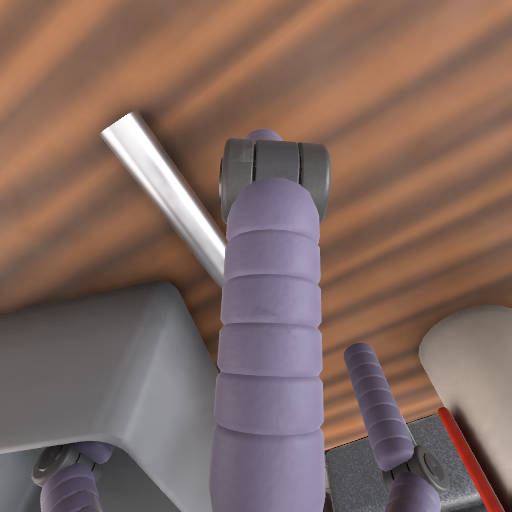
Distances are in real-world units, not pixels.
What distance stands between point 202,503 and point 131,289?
0.099m

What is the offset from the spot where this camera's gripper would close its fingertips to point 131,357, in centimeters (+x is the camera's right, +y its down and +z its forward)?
(-4.4, 2.1, -1.2)

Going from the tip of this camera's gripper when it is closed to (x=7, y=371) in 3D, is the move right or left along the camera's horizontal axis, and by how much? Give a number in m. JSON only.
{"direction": "left", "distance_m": 0.098}

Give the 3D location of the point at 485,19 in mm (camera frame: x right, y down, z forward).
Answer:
(76, -78, 106)

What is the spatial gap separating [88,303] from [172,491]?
0.295 ft

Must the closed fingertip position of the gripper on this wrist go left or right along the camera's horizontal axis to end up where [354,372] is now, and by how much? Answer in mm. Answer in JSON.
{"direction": "right", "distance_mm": 43}

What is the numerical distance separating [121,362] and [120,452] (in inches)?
6.63

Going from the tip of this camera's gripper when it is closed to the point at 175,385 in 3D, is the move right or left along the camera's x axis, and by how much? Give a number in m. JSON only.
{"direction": "left", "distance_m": 0.032}

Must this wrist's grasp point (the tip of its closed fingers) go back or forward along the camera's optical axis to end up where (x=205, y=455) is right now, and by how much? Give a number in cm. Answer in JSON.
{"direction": "forward", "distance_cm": 2.0}

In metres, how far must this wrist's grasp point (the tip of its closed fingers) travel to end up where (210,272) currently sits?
0.025

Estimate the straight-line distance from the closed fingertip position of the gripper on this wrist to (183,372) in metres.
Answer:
0.051

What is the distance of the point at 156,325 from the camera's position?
0.442ft

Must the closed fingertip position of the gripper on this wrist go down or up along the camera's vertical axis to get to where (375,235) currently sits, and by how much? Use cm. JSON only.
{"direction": "up", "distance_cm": 2.6}

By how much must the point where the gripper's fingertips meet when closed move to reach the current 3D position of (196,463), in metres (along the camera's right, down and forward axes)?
(-0.024, 0.074, 0.009)

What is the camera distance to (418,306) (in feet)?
0.568

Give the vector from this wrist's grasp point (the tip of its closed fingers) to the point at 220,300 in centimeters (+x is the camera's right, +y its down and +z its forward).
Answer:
(-1.7, 0.7, 4.0)

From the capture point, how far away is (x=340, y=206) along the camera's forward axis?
142 millimetres

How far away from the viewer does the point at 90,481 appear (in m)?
0.094

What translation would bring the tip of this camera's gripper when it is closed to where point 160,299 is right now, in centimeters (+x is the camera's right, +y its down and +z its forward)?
(-4.2, 0.4, 1.7)

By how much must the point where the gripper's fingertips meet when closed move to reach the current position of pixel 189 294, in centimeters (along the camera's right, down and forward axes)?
(-3.3, 0.4, 3.8)
